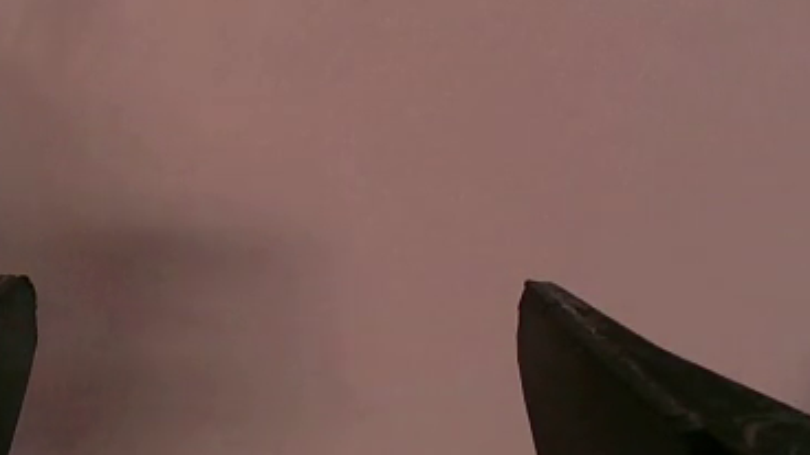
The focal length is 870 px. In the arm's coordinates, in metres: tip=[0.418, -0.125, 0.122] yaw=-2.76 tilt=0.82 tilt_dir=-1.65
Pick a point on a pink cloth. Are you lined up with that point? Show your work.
Pink cloth: at (287, 12)
Where the gripper would land if it went straight down: (134, 211)
Gap right in the picture: about 0.043 m
Gap up in the picture: about 0.053 m
Picture right, in the arm's axes = (cos(yaw), sin(yaw)) = (cos(-2.76), sin(-2.76)) = (-0.928, -0.372)
Picture up, in the arm's axes = (-sin(yaw), cos(yaw)) = (0.372, -0.928)
Move = gap right * picture right + gap up * picture up = 0.043 * (-0.928, -0.372) + 0.053 * (0.372, -0.928) = (-0.020, -0.065) m
Goal = tip + move = (0.418, -0.125) + (-0.020, -0.065) = (0.398, -0.190) m
Length of the move = sqrt((-0.020)^2 + (-0.065)^2) = 0.068 m
Lined up (within 0.02 m)? 0.068 >= 0.02, so no
